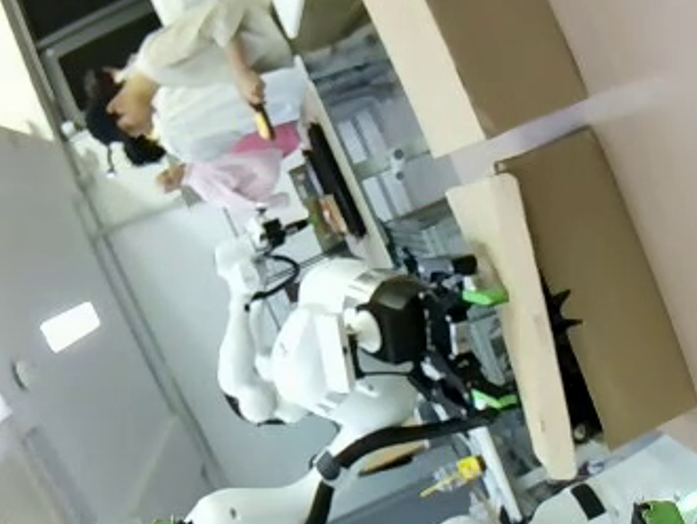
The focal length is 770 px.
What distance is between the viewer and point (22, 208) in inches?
174.70

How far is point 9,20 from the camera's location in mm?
5405

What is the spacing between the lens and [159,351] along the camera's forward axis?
5864 millimetres

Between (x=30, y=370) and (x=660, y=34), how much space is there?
147.69 inches

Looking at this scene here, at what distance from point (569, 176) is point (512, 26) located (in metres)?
0.118

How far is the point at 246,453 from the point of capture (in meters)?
5.956

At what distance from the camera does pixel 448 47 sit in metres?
0.534

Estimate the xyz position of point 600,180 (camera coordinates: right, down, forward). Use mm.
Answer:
(187, -63, 552)

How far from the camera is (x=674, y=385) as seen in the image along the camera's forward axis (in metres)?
0.564

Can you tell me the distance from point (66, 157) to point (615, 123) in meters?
5.860

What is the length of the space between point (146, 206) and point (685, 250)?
573.6 centimetres

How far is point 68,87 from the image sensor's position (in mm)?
5956

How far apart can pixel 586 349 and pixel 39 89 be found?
587.6 cm

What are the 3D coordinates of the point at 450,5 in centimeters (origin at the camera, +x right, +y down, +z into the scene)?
(7.2, -18.6, 53.1)

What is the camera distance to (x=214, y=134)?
4.018 meters

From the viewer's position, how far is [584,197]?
552 mm

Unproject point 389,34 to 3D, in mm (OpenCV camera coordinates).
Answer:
(35, -201, 662)

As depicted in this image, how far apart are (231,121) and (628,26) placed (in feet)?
12.048
